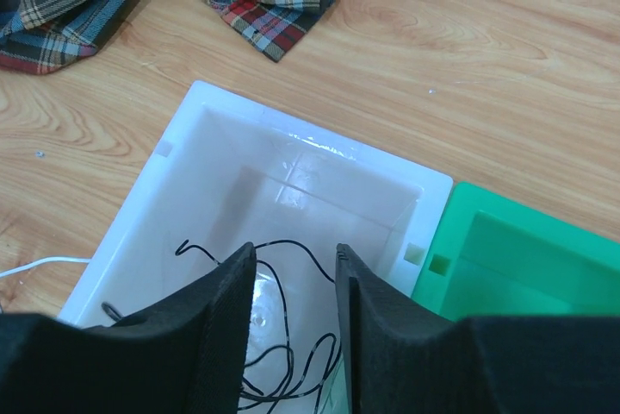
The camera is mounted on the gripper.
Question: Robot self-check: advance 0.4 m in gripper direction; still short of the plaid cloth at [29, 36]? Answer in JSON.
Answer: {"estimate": false}

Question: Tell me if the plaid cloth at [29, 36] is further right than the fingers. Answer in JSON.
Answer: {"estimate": false}

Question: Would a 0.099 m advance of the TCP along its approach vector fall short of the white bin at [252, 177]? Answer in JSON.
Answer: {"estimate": false}

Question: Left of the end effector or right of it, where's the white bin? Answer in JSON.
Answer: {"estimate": "left"}

